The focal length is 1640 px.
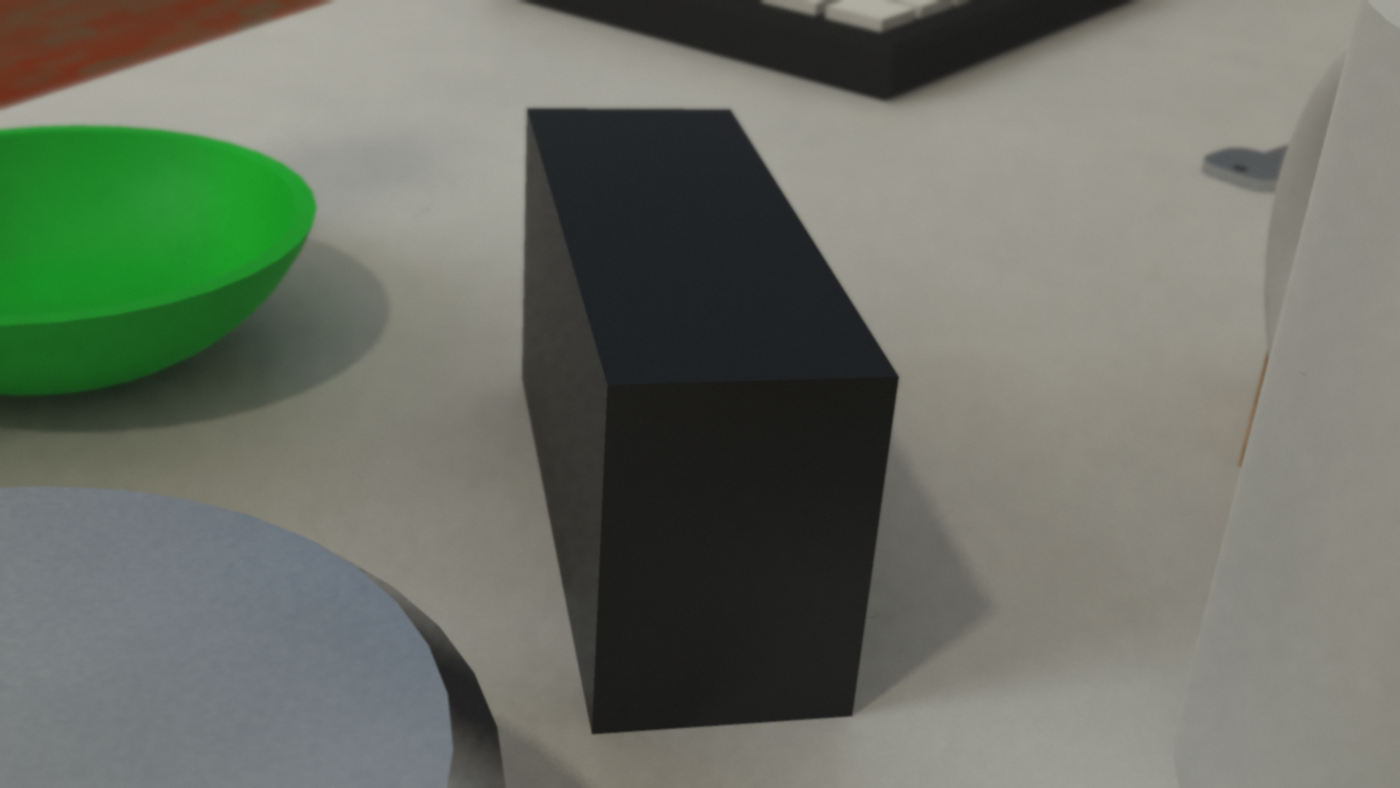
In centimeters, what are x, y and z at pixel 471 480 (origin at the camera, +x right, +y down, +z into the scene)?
(-3.2, 1.2, 22.6)

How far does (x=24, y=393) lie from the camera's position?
231mm

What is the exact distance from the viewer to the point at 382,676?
13.1 centimetres

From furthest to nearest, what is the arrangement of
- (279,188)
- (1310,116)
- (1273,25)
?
(1273,25), (279,188), (1310,116)

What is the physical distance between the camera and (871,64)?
0.389 meters

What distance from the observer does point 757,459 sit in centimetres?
16.7

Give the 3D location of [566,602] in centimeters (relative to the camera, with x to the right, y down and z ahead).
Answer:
(-1.6, 2.6, 20.1)

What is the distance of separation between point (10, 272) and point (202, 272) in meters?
0.031

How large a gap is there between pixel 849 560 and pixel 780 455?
1.6 cm

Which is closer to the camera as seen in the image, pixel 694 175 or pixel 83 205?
pixel 694 175

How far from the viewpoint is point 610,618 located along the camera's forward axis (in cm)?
17.3

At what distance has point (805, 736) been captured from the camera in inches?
7.19

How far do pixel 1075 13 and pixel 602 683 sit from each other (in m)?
0.337

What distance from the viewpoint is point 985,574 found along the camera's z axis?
0.702 ft

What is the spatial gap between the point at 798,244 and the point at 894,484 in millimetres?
51

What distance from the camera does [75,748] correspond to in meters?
0.121

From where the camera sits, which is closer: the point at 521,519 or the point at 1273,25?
the point at 521,519
